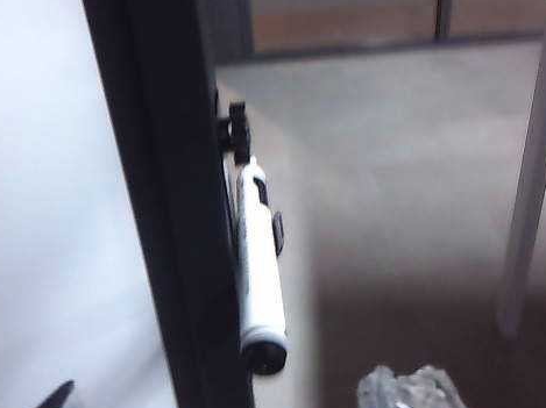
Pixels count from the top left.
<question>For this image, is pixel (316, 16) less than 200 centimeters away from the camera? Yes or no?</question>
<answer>no</answer>
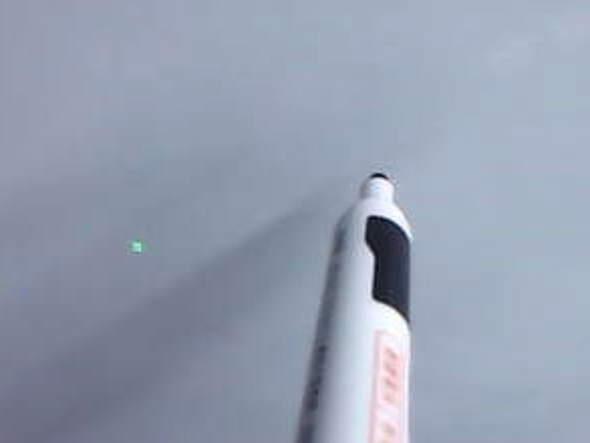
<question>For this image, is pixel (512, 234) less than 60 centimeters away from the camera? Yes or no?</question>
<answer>yes</answer>
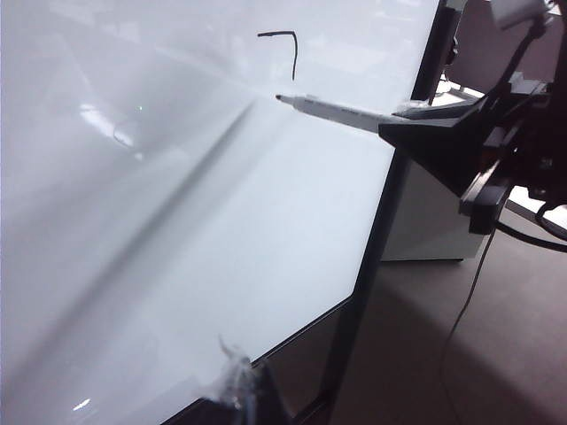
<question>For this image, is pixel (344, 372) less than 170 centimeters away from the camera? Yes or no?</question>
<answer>yes</answer>
